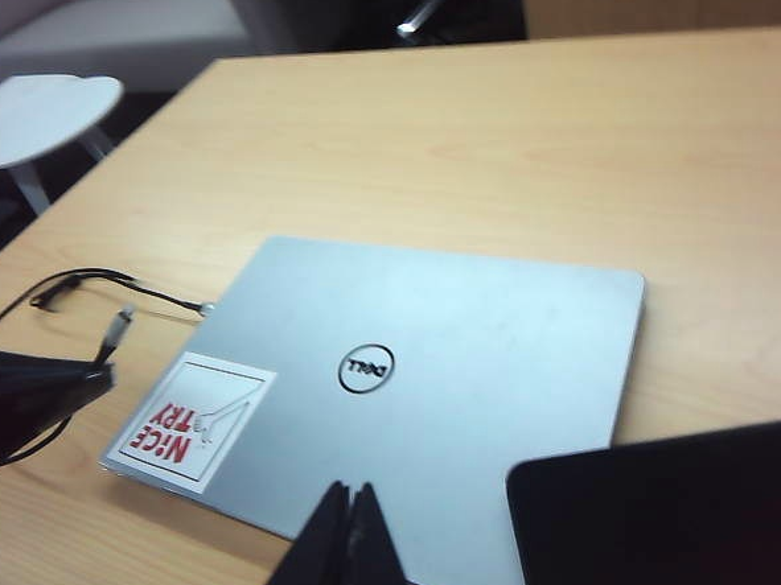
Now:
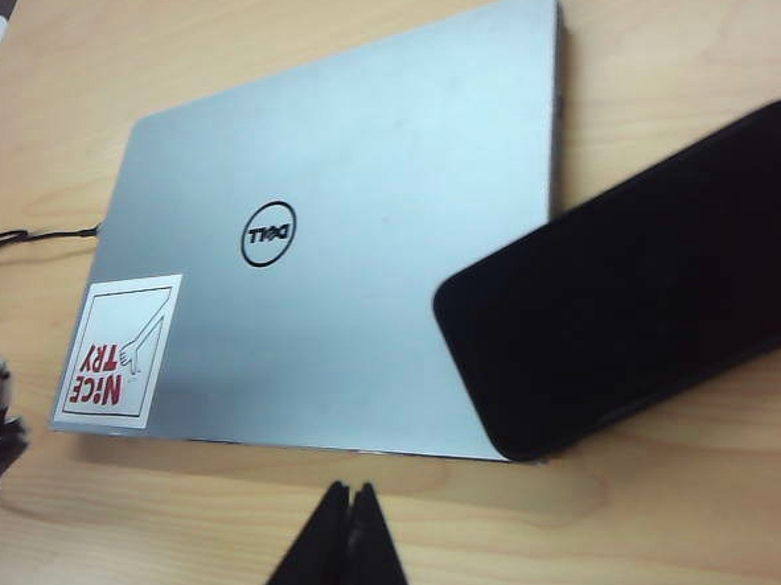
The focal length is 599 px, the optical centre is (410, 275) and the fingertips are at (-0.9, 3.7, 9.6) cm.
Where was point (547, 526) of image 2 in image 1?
out of view
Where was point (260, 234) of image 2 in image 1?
[359, 366]
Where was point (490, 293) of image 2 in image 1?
[560, 486]
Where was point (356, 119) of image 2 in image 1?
[465, 308]
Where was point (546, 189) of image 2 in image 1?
[613, 422]
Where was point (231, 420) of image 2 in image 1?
[288, 514]
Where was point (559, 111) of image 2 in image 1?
[629, 365]
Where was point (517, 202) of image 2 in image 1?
[583, 421]
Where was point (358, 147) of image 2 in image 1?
[463, 330]
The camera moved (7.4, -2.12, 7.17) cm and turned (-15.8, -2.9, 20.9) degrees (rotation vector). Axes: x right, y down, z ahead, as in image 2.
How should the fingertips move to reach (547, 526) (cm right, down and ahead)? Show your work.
In image 1: out of view, so can't triangulate
Estimated depth ≈ 23.2 cm
Right of the camera = (x − centre x) × depth ÷ focal length = (547 − 410) × 23.2 ÷ 599 = 5.3 cm
Down from the camera = (y − centre y) × depth ÷ focal length = (526 − 275) × 23.2 ÷ 599 = 9.7 cm
From the fingertips = (right, down, depth) − fingertips = (5.3, 9.7, 23.2) − (-0.9, 3.7, 9.6) = (6.2, 6.0, 13.6) cm
Would the fingertips close on that exact spot? no
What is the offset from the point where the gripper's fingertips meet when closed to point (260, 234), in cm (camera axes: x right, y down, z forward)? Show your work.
In image 1: (359, 366)
Lens distortion: small
With the camera's turn undone = (359, 366) rotated by (15.8, 2.9, -20.9) degrees = (395, 210)
Parallax in x = 395 − 260 = 135 px
Pixels from centre = 395 − 410 = -15 px
Depth = (focal length × move right − pixels from centre × move ahead) ÷ parallax = (599 × 7.4 − (-15) × 7.17) ÷ 135 = (4432.6 − (-107.55)) ÷ 135 = 4540.15 ÷ 135 = 33.6 cm
Right of the camera = (x − centre x) × depth ÷ focal length = (260 − 410) × 33.6 ÷ 599 = -8.4 cm
Down from the camera = (y − centre y) × depth ÷ focal length = (234 − 275) × 33.6 ÷ 599 = -2.3 cm
From the fingertips = (right, down, depth) − fingertips = (-8.4, -2.3, 33.6) − (-0.9, 3.7, 9.6) = (-7.5, -6.0, 24.0) cm
Would the fingertips close on that exact spot? no
